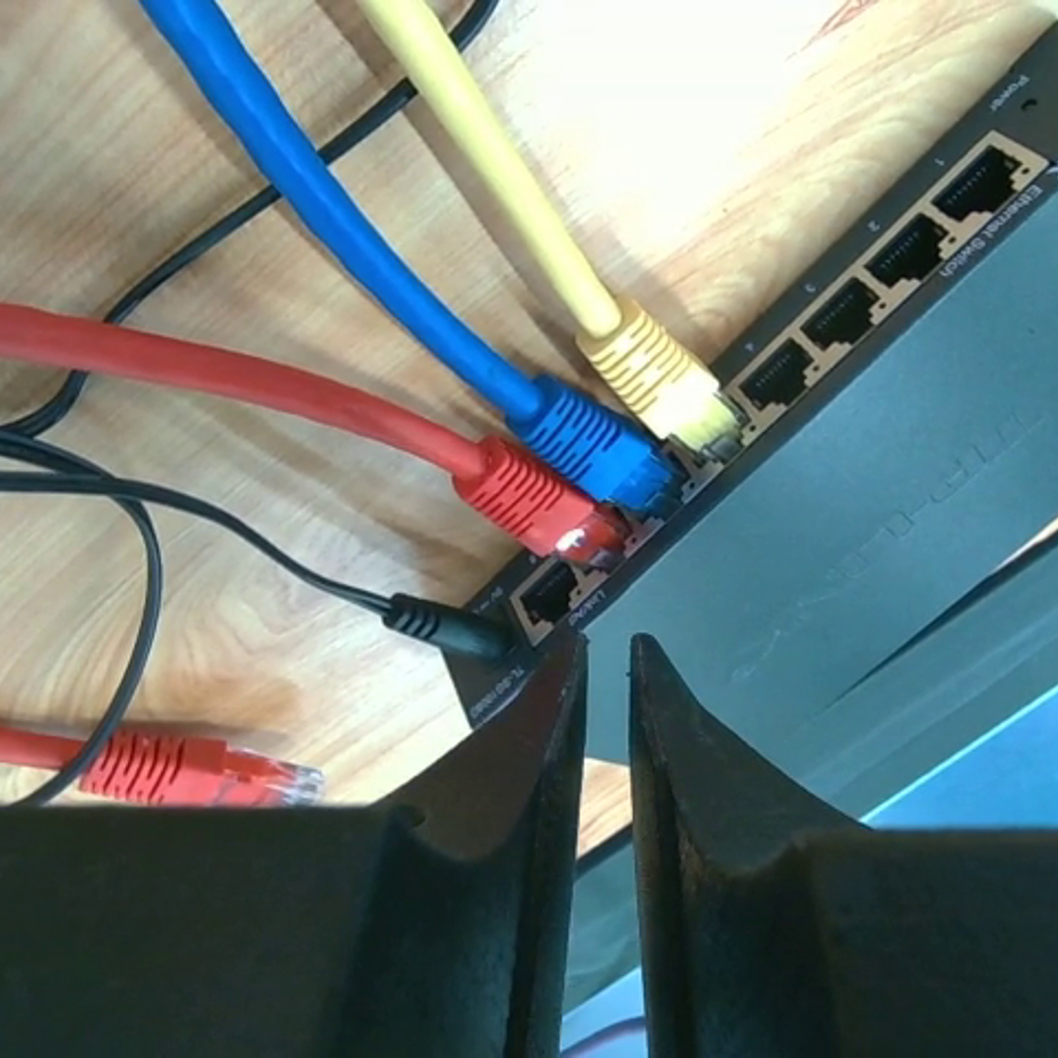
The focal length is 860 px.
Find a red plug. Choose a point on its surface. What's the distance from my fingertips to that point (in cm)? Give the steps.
Where the fingertips would meet: pixel (605, 653), depth ≈ 14.9 cm
Red plug: pixel (521, 494), depth ≈ 13.9 cm
Forward = object depth − fingertip depth = 13.9 − 14.9 = -1.0 cm
Right of the fingertips ≈ -1.4 cm
Down from the fingertips ≈ -2.7 cm
Total distance = √(forward² + right² + down²) = √((-1.0)² + (-1.4)² + (-2.7)²) = 3.2 cm
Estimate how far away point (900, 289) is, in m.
0.140
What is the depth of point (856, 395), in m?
0.143
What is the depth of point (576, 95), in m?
0.114
